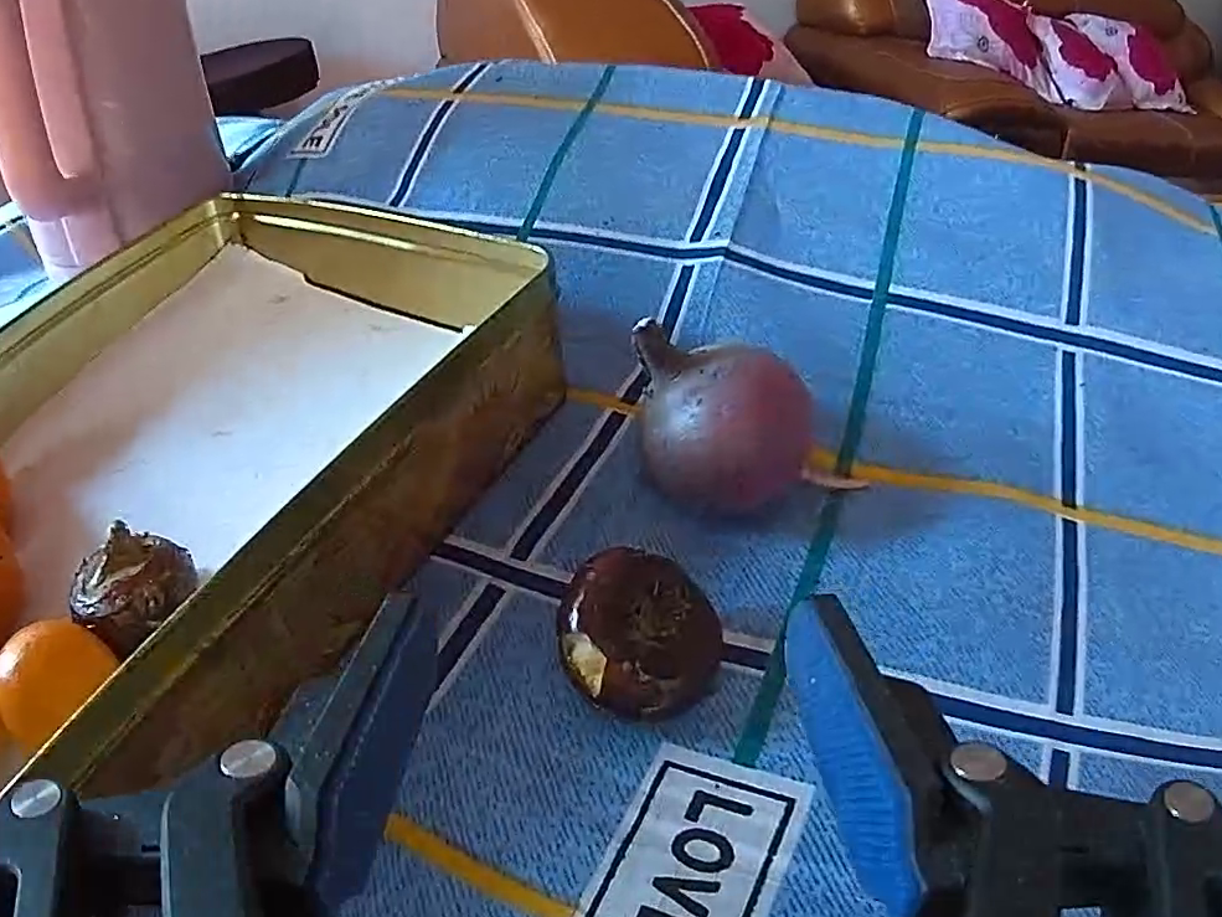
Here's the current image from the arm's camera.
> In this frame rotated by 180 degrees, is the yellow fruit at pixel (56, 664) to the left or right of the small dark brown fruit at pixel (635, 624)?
right
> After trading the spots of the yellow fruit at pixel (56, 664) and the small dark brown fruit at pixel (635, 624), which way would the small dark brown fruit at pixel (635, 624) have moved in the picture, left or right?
left
